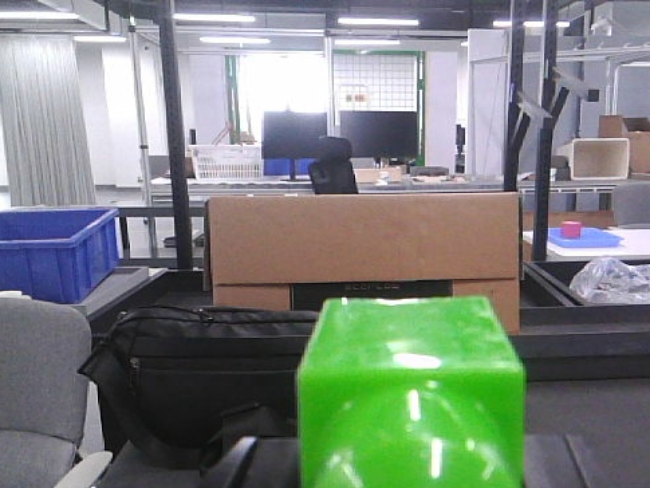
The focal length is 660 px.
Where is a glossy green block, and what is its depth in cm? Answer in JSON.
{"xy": [412, 444], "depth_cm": 7.8}
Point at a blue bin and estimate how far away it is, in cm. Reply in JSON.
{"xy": [46, 247], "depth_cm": 138.8}
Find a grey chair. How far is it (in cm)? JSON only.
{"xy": [32, 404], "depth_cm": 113.2}
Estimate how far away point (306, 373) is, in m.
0.088
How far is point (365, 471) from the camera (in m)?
0.077
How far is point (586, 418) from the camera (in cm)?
88.1
